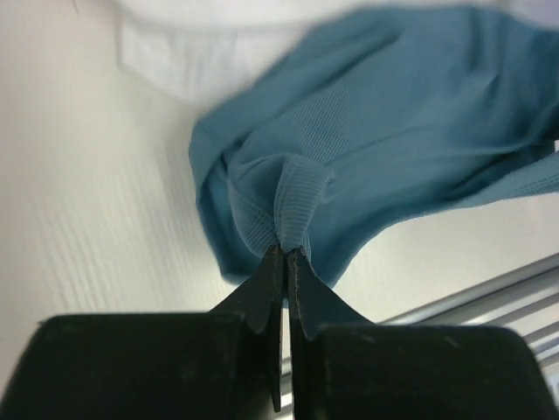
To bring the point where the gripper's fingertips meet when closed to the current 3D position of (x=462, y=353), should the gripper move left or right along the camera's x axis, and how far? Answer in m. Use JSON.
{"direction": "right", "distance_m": 0.016}

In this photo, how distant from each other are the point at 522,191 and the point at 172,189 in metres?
0.271

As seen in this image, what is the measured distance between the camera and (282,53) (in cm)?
22.5

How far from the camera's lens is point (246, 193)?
18.5cm

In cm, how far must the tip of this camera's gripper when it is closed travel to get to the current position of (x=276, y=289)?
5.4

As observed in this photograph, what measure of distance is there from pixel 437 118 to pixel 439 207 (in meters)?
0.069

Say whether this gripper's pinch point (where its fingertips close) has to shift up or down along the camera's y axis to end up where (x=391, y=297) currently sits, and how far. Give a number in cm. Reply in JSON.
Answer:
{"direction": "down", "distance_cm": 5.3}

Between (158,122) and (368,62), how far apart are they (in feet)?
0.486

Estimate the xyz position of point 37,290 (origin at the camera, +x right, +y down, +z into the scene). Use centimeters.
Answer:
(-16.0, 5.1, 21.8)

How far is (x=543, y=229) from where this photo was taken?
318 millimetres

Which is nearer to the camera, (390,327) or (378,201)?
(390,327)

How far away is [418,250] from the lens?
286mm

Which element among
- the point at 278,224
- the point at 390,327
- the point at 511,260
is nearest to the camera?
the point at 390,327

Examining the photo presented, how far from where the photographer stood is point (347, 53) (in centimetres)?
23.6

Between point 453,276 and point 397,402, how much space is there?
0.307m

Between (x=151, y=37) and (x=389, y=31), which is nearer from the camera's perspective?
(x=151, y=37)

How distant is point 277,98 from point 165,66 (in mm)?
73

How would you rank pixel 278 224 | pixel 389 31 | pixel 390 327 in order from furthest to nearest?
1. pixel 389 31
2. pixel 278 224
3. pixel 390 327

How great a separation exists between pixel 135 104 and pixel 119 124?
0.017 m

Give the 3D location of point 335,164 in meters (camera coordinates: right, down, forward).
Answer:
(0.036, -0.032, 0.239)

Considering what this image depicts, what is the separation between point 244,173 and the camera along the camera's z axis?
194 mm

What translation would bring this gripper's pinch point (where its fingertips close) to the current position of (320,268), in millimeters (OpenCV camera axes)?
(27, 24, 107)

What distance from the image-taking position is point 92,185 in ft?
0.717

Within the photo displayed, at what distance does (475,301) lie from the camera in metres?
0.310

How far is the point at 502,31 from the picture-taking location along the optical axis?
27.1cm

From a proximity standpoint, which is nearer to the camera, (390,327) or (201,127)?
(390,327)

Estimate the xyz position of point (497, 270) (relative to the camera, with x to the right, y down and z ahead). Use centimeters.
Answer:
(19.6, 5.5, 31.0)
